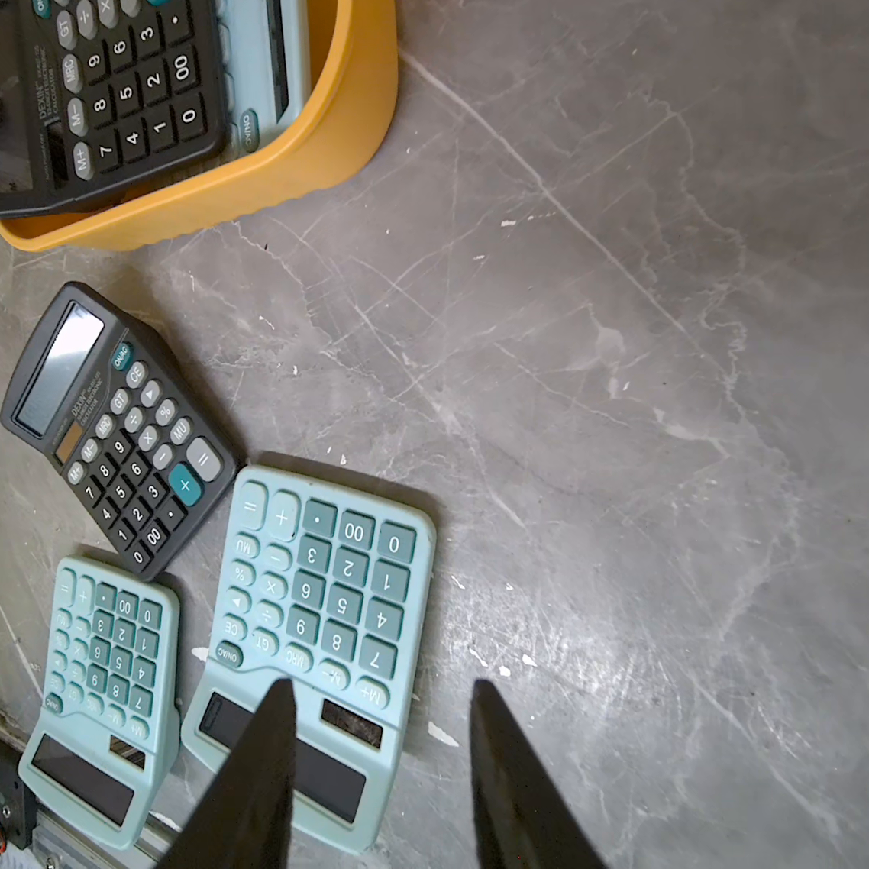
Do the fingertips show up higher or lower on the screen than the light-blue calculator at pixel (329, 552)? Lower.
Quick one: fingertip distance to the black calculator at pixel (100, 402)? 29 centimeters.
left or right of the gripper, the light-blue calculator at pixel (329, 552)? Left.
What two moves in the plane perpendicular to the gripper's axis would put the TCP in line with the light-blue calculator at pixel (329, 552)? Left by 2 centimeters; down by 9 centimeters.
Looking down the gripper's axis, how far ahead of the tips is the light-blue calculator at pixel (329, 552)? 14 centimeters.
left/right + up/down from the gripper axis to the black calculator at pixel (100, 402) Left by 17 centimeters; down by 5 centimeters.
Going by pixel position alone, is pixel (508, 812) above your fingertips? No.
